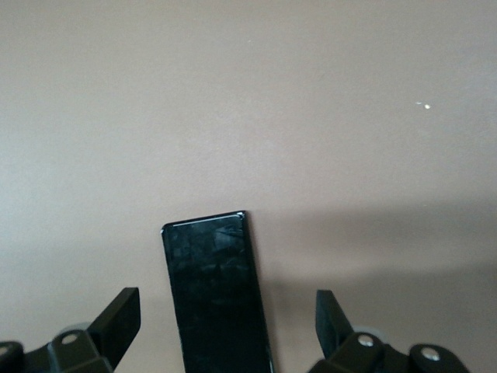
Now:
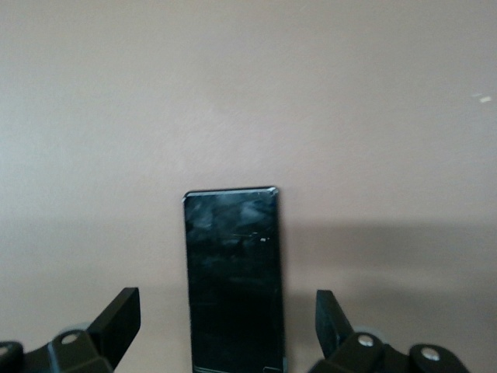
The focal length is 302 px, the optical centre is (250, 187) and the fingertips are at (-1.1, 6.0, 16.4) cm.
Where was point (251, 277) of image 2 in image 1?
[231, 297]
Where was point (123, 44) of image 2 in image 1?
[91, 93]
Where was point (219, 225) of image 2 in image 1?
[196, 253]
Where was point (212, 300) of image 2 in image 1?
[198, 323]
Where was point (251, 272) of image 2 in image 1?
[231, 293]
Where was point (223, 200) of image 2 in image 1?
[197, 228]
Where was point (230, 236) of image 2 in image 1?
[207, 262]
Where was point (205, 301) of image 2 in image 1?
[192, 325]
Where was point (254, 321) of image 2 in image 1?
[239, 337]
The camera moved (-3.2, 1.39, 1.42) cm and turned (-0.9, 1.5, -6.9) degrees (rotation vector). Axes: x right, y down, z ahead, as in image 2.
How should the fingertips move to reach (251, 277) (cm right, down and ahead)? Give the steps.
Same point in image 1: (231, 297)
Lens distortion: small
Without the rotation = (231, 297) rotated by (0.9, -1.5, 6.9) degrees = (210, 288)
Disparity in x = 210 − 251 = -41 px
Pixels from centre = 210 − 250 = -40 px
Depth = (focal length × move right − pixels from centre × move ahead) ÷ disparity = (302 × (-3.2) − (-40) × 1.42) ÷ (-41) = (-966.4 − (-56.8)) ÷ (-41) = -909.6 ÷ (-41) = 22.2 cm
Right of the camera = (x − centre x) × depth ÷ focal length = (251 − 250) × 22.2 ÷ 302 = 0.1 cm
Down from the camera = (y − centre y) × depth ÷ focal length = (277 − 187) × 22.2 ÷ 302 = 6.6 cm
Offset = (right, down, depth) − fingertips = (0.1, 6.6, 22.2) − (-1.1, 6.0, 16.4) = (1.2, 0.6, 5.8) cm
Would closing now pinch that exact spot? no
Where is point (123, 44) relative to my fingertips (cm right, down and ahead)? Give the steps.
Same point in image 1: (91, 93)
Lens distortion: small
Without the rotation = (91, 93) rotated by (0.9, -1.5, 6.9) degrees = (93, 67)
Disparity in x = 93 − 123 = -30 px
Pixels from centre = 93 − 250 = -157 px
Depth = (focal length × move right − pixels from centre × move ahead) ÷ disparity = (302 × (-3.2) − (-157) × 1.42) ÷ (-30) = (-966.4 − (-222.94)) ÷ (-30) = -743.46 ÷ (-30) = 24.8 cm
Right of the camera ≈ -10.5 cm
Down from the camera ≈ -11.9 cm
Offset = (right, down, depth) − fingertips = (-10.5, -11.9, 24.8) − (-1.1, 6.0, 16.4) = (-9.4, -17.9, 8.4) cm
Would closing now pinch that exact spot? no
